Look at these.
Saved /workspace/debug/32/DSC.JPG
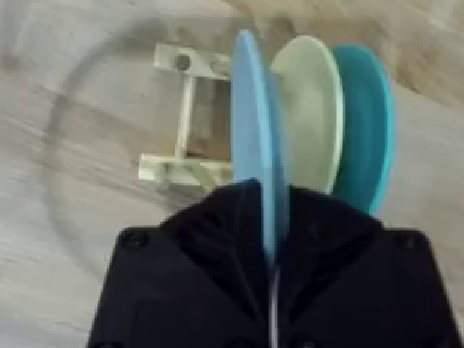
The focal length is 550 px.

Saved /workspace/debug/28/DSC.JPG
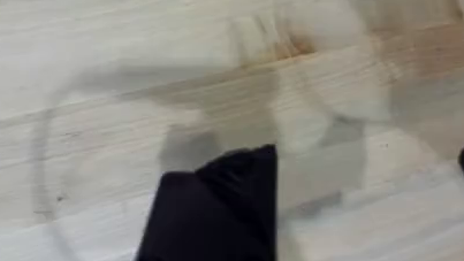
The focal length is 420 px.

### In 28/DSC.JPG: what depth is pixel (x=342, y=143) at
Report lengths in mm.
Depth: 401 mm.

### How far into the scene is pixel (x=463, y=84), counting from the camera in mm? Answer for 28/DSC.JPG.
Approximately 412 mm.

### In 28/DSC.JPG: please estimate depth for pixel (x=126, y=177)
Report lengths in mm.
Depth: 380 mm.

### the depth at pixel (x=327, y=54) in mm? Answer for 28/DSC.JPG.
395 mm from the camera.

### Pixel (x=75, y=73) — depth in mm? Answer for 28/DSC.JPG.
About 371 mm.

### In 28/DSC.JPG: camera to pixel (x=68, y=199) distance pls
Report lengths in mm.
The camera is 375 mm from pixel (x=68, y=199).

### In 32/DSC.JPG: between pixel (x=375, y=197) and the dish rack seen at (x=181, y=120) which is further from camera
Probably the dish rack seen at (x=181, y=120).

